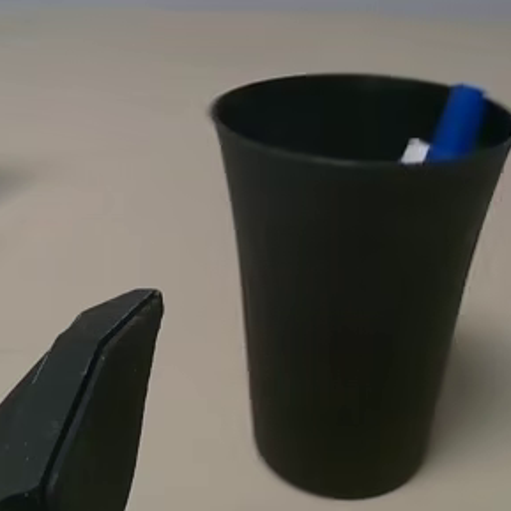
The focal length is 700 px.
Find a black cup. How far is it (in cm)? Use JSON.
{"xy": [358, 239], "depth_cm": 16.6}
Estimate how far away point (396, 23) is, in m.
0.971
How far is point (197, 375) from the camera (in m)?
0.271
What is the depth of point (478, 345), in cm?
29.1
